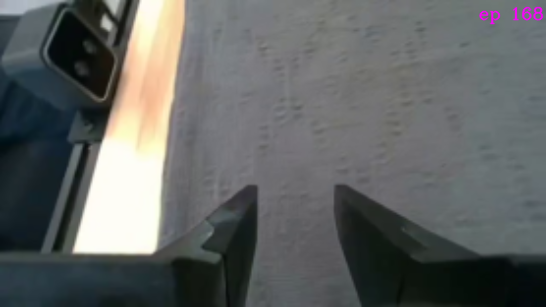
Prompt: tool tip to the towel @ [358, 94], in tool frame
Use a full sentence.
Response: Using the gripper's own axes, the move from the fingertips to the towel @ [358, 94] is 1.6 inches right, 1.2 inches up and 3.0 inches forward.

